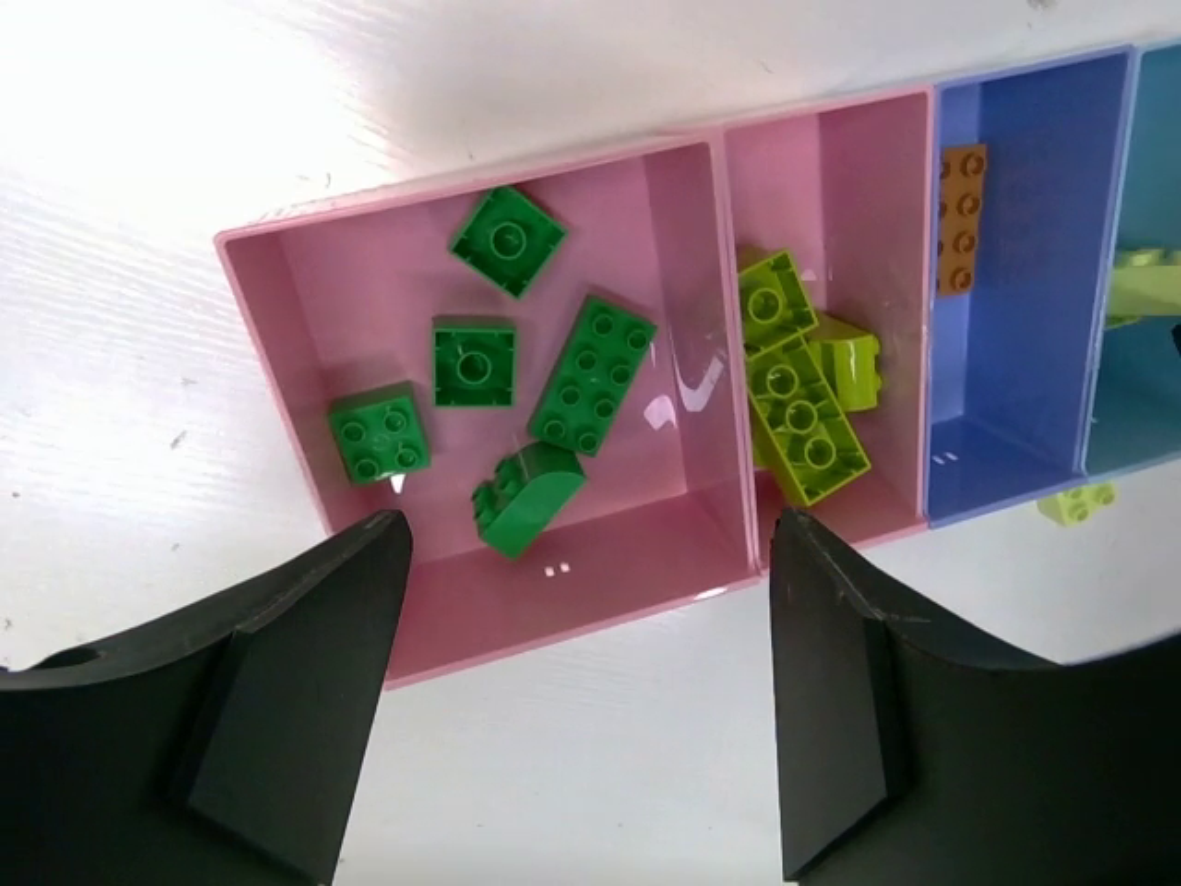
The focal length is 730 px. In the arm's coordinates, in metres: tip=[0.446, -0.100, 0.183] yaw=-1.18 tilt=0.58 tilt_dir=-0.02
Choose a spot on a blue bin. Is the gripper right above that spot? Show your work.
Blue bin: at (1015, 340)
Spot straight below the gripper: (483, 364)
Offset right in the picture ≈ 0.233 m
Offset up in the picture ≈ 0.002 m
Picture right, in the arm's axes = (cos(yaw), sin(yaw)) = (cos(-1.18), sin(-1.18)) = (0.381, -0.925)
Picture up, in the arm's axes = (-sin(yaw), cos(yaw)) = (0.925, 0.381)
Move = offset right * picture right + offset up * picture up = 0.233 * (0.381, -0.925) + 0.002 * (0.925, 0.381) = (0.091, -0.215) m
New position = tip + move = (0.446, -0.100) + (0.091, -0.215) = (0.537, -0.315) m
Distance to move = sqrt(0.091^2 + (-0.215)^2) = 0.233 m
Lined up (within 0.02 m)? 0.233 >= 0.02, so no
